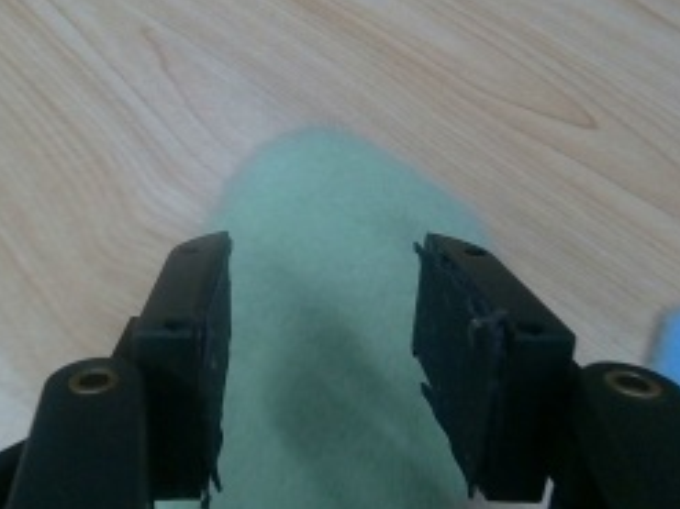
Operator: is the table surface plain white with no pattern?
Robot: No, it's light wood grain
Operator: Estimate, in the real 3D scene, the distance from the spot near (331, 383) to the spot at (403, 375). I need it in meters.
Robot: 0.013
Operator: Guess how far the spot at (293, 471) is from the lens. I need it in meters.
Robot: 0.101
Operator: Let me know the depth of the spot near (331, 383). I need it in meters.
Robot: 0.106
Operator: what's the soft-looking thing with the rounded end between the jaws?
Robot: It looks like a piece of felt-like fabric, though I can't tell exactly what item it is.
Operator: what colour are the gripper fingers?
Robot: Black
